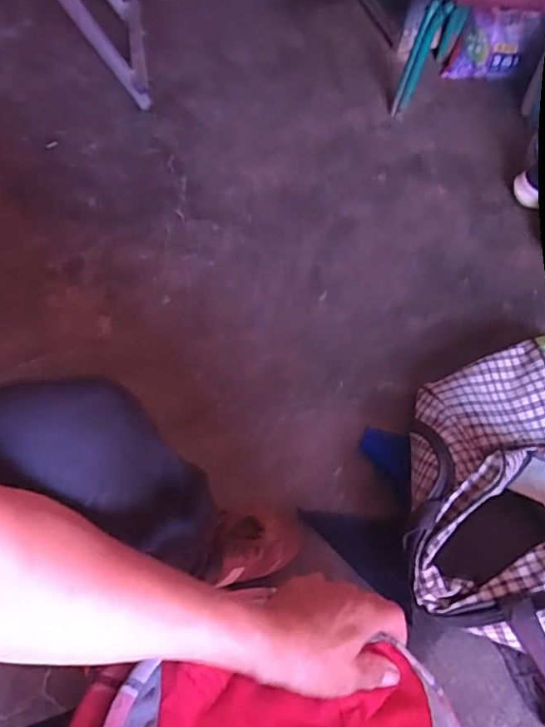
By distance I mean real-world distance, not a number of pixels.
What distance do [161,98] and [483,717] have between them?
1199 millimetres

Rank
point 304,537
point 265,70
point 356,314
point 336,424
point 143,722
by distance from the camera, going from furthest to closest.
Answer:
point 265,70 → point 356,314 → point 336,424 → point 304,537 → point 143,722

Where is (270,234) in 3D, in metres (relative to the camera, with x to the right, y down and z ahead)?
(-0.004, -0.228, 1.027)

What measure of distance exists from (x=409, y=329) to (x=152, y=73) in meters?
0.773

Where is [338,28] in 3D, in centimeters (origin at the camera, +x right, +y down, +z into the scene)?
(15.3, -77.8, 134.2)

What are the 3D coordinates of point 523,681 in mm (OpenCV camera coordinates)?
(290, 368, 670)

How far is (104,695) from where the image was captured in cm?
40.8

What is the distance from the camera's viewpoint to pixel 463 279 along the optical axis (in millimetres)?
1035

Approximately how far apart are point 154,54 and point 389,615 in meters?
1.205

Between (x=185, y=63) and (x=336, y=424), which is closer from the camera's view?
(x=336, y=424)

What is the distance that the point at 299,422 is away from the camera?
849 millimetres

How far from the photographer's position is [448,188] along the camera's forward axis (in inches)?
44.84

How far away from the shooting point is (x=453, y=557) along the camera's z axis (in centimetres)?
73.0

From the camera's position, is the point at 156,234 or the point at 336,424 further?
the point at 156,234

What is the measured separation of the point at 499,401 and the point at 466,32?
2.884ft

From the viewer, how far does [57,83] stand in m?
1.131

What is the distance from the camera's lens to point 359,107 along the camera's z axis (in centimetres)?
120.0

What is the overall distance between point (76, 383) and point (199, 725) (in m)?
0.248

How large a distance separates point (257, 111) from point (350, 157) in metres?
0.203

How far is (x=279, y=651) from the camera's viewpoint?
0.357m

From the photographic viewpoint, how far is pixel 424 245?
3.525 feet

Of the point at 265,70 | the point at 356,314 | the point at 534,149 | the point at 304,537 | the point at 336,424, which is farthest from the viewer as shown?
the point at 265,70

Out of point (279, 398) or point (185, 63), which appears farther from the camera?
point (185, 63)
